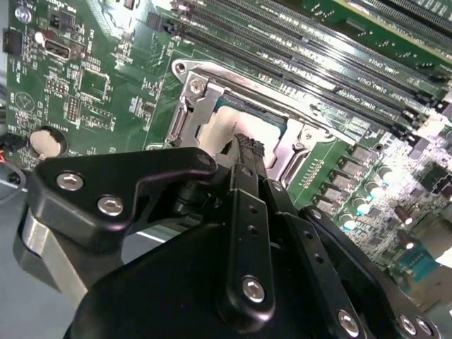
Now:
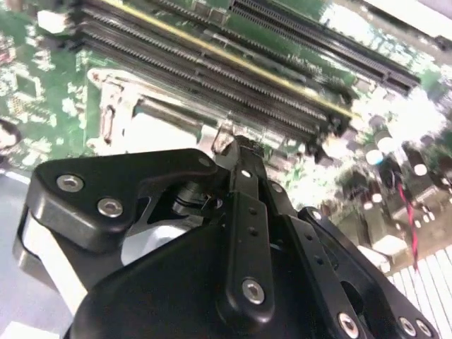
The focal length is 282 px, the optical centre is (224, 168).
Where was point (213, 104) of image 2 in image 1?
[301, 93]
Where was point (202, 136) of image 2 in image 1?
[286, 130]
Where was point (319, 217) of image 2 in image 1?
on the gripper
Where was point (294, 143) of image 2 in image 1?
[376, 134]
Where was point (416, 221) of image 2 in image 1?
out of view
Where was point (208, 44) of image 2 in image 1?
[311, 28]
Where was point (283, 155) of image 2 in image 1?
[365, 149]
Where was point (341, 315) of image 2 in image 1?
on the gripper
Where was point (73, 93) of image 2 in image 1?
[146, 89]
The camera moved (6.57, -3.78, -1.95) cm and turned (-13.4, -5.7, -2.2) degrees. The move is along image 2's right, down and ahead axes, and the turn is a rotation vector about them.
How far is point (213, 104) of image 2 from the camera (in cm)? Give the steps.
Match in image 1: (301, 93)
Lens distortion: small
Without the rotation = (301, 93) rotated by (13.4, 5.7, 2.2) degrees = (346, 16)
Shift in x = 346 − 213 = 133 px
Pixels from centre = 346 − 224 = 122 px
Depth = (focal length × move right − pixels from centre × move ahead) ÷ shift = (282 × 6.57 − 122 × (-1.95)) ÷ 133 = (1852.74 − (-237.9)) ÷ 133 = 2090.64 ÷ 133 = 15.7 cm
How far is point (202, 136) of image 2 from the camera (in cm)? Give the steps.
Match in image 1: (286, 130)
Lens distortion: small
Without the rotation = (286, 130) rotated by (13.4, 5.7, 2.2) degrees = (324, 60)
Shift in x = 324 − 202 = 122 px
Pixels from centre = 324 − 224 = 100 px
Depth = (focal length × move right − pixels from centre × move ahead) ÷ shift = (282 × 6.57 − 100 × (-1.95)) ÷ 122 = (1852.74 − (-195)) ÷ 122 = 2047.74 ÷ 122 = 16.8 cm
